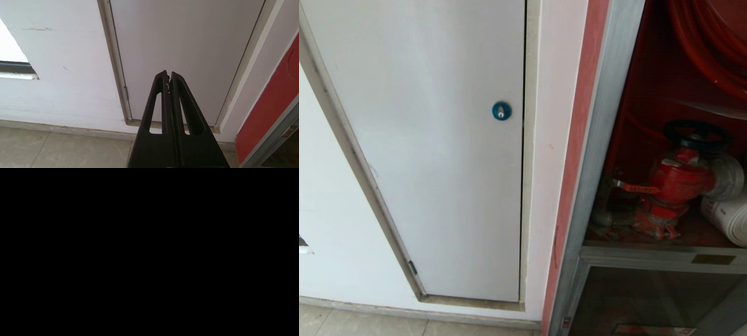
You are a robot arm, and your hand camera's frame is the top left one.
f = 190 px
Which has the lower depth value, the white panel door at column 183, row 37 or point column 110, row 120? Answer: white panel door at column 183, row 37
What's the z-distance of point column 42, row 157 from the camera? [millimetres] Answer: 1228
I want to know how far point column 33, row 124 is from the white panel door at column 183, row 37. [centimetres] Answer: 121.3
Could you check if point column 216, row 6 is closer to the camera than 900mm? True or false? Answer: true
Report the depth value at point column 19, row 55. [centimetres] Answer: 95.9
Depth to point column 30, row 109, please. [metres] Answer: 1.196
